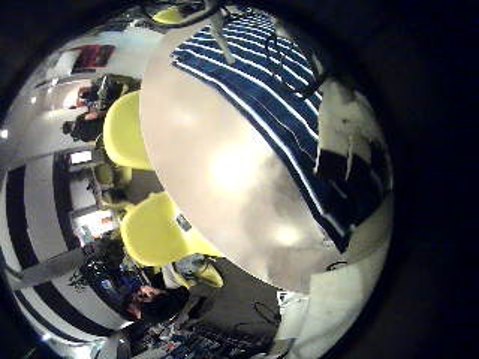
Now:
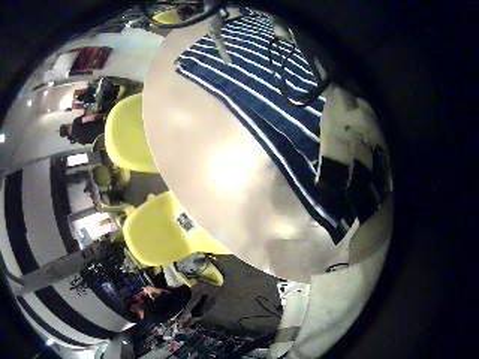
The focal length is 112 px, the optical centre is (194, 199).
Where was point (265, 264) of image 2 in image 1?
[264, 270]
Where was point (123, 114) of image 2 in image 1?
[122, 111]
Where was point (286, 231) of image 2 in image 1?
[288, 235]
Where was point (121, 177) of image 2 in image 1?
[124, 175]
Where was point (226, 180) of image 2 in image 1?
[222, 176]
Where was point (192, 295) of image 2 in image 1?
[190, 297]
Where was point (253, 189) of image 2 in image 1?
[253, 187]
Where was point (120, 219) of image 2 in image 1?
[121, 217]
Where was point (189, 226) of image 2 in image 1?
[188, 226]
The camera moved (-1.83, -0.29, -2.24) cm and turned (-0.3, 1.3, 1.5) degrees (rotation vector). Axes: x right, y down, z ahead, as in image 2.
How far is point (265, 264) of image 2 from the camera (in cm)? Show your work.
Same point in image 1: (264, 270)
Lens distortion: too large to triangulate
Estimated depth: about 17.7 cm
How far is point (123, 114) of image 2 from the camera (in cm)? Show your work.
Same point in image 1: (122, 111)
Lens distortion: too large to triangulate
Estimated depth: about 37.3 cm
